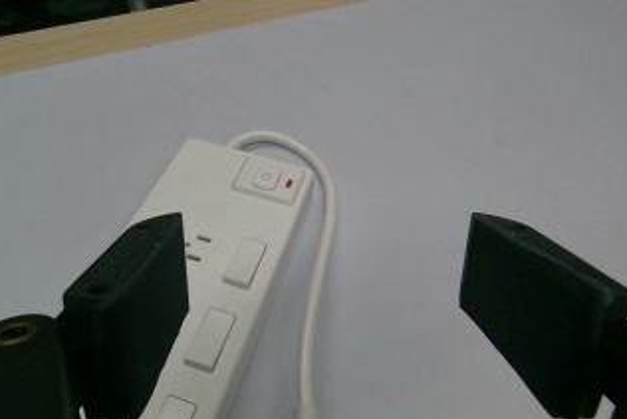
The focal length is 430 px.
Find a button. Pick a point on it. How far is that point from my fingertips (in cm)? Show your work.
Where the fingertips would meet: at (336, 263), depth ≈ 11.2 cm
Button: at (211, 336), depth ≈ 19.8 cm
Forward = object depth − fingertip depth = 19.8 − 11.2 = 8.6 cm
Right of the fingertips ≈ -5.0 cm
Down from the fingertips ≈ 3.9 cm
Straight-line distance = √(forward² + right² + down²) = √(8.6² + (-5.0)² + 3.9²) = 10.7 cm
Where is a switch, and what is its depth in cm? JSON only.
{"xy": [241, 273], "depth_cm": 21.8}
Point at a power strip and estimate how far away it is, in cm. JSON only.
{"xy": [237, 193], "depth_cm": 24.9}
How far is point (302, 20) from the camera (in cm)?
40.3
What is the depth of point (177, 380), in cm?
18.8
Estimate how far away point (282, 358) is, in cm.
22.0
